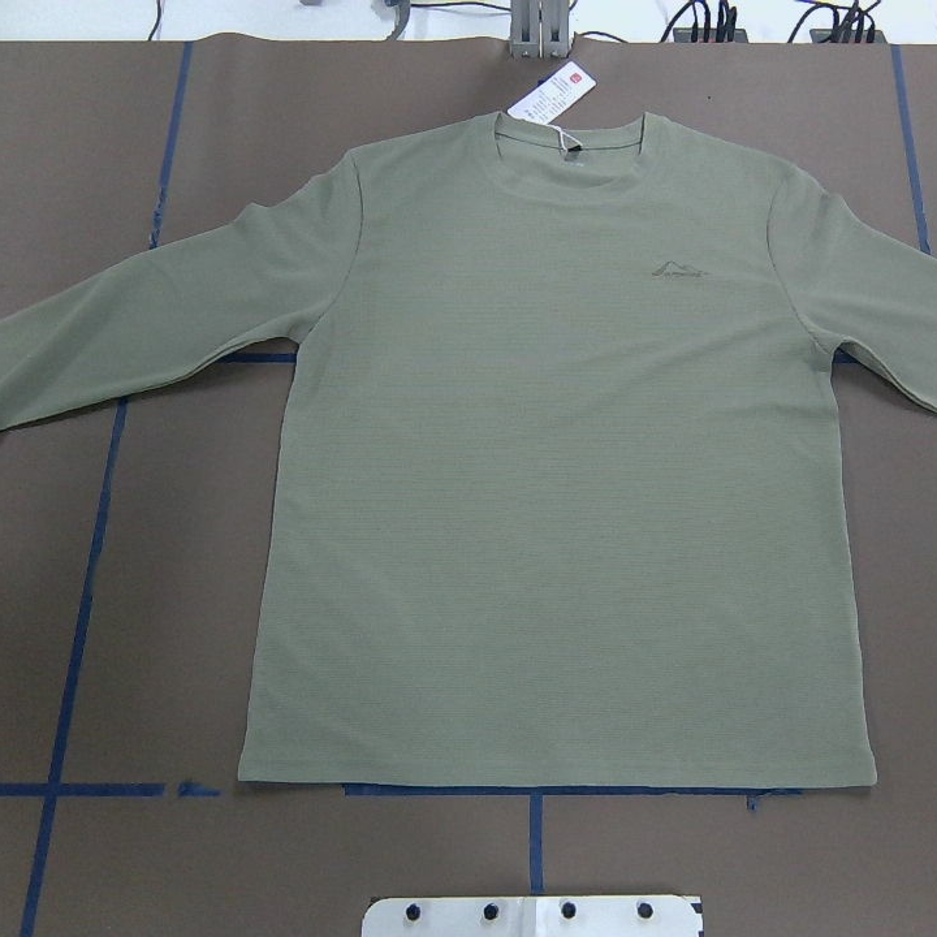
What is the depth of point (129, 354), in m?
0.893
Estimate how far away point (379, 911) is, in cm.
71.2
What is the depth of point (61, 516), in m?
0.832
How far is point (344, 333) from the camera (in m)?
0.901
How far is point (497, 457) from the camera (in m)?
0.858
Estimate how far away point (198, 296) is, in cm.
91.9
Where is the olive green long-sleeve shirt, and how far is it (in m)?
(560, 488), 0.852 m
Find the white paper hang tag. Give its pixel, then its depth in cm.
(556, 93), 101.2 cm
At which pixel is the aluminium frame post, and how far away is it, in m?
(539, 27), 0.987 m
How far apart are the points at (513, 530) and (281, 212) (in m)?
0.422
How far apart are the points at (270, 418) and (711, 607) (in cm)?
45.2
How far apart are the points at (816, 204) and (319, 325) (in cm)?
52.8
